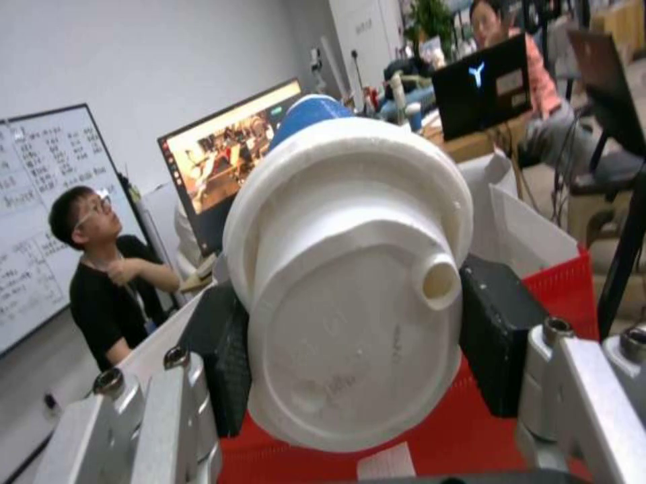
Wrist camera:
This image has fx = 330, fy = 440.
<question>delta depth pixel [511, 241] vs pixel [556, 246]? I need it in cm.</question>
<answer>approximately 4.8 cm</answer>
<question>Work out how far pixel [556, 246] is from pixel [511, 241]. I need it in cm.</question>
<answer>approximately 4.9 cm</answer>
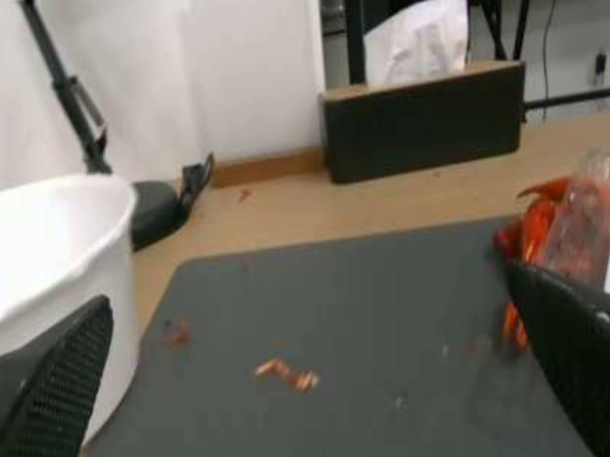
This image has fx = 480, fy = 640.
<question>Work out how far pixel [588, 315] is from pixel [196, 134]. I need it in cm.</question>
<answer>approximately 63.7 cm</answer>
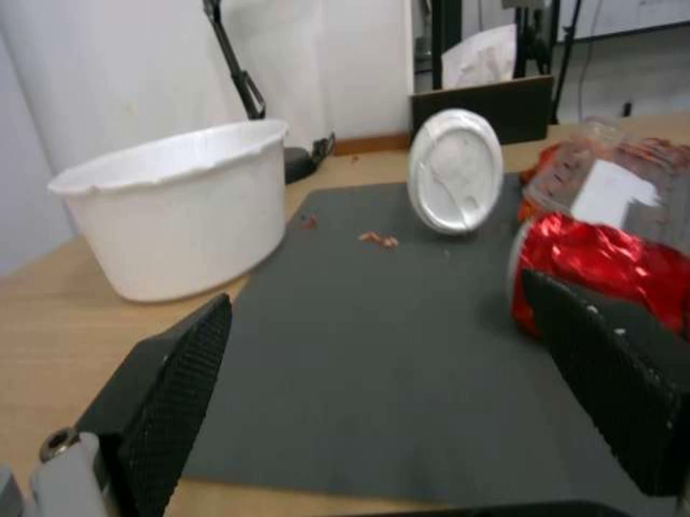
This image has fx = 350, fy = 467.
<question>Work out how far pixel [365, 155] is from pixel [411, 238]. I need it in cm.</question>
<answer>approximately 35.4 cm</answer>
